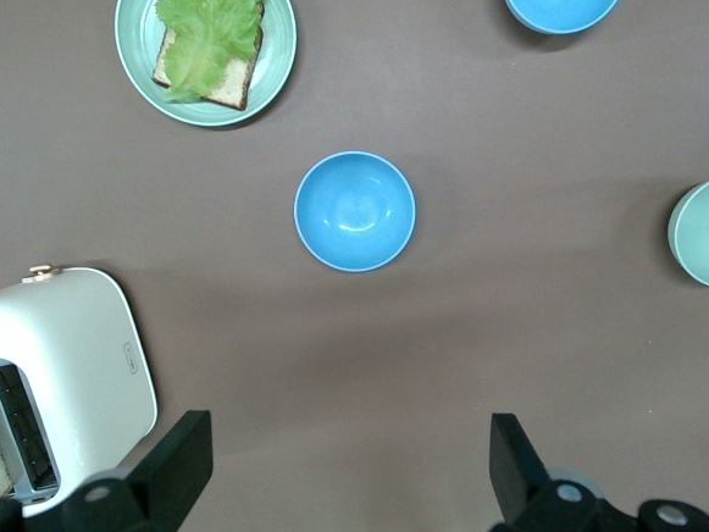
Query: Please give the three-axis offset from the jaws to the small round blue bowl at pixel x=353, y=197. Answer in a sentence.
Result: The small round blue bowl at pixel x=353, y=197 is 2.6 centimetres to the left, 8.3 centimetres up and 40.7 centimetres forward.
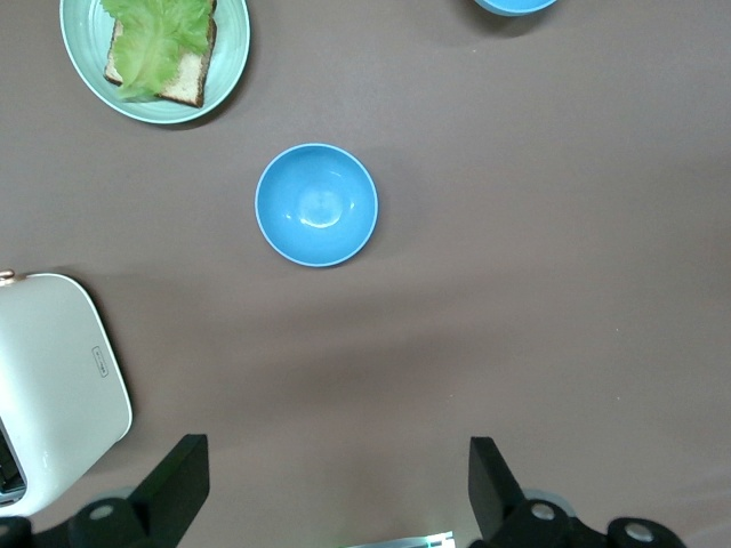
Query: Please give the three-axis offset from the jaws to the small round blue bowl at pixel x=315, y=202. Answer in a sentence.
Result: The small round blue bowl at pixel x=315, y=202 is 5.3 centimetres to the left, 12.0 centimetres up and 37.2 centimetres forward.
